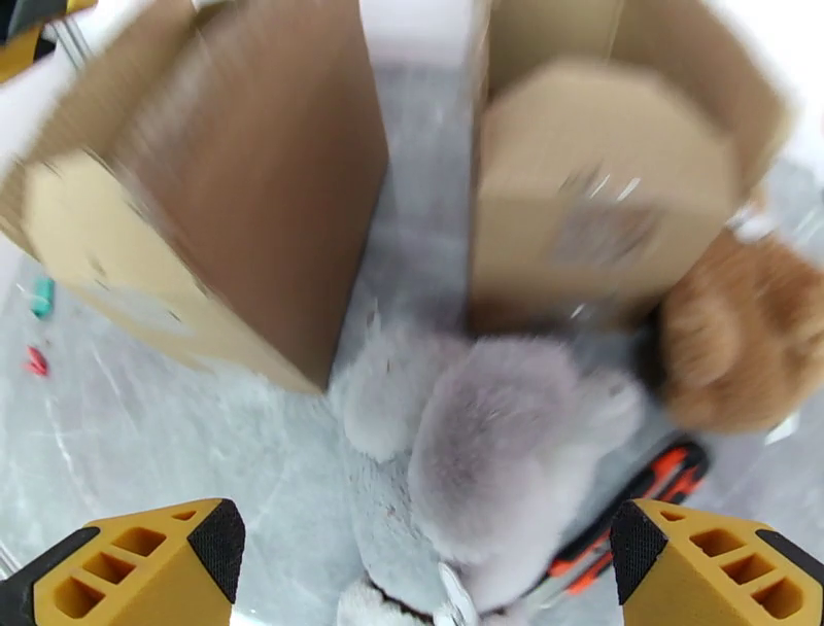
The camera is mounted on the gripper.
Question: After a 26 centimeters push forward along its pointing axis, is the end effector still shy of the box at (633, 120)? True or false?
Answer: False.

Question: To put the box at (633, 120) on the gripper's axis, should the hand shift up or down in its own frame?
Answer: To aim directly at the box at (633, 120), the end effector must shift, in its own frame, up.

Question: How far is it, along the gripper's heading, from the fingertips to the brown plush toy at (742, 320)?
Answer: The brown plush toy at (742, 320) is 0.124 meters ahead.

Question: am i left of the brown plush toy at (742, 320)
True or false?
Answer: True.

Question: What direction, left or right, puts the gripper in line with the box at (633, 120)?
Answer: My answer: right.

